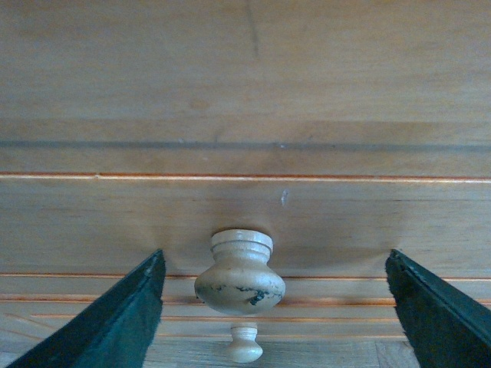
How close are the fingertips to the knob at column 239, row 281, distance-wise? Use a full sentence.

From the end effector fingertips to the knob at column 239, row 281 it is 2.9 cm.

